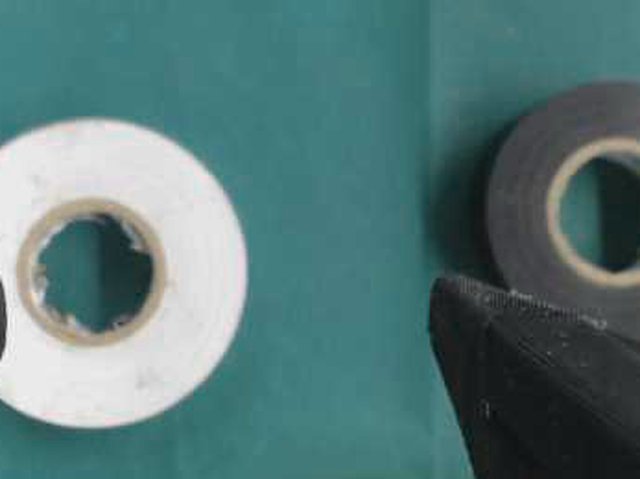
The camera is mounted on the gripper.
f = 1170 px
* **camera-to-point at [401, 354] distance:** 0.315 m
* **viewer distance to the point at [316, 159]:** 0.315 m
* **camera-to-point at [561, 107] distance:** 0.306 m
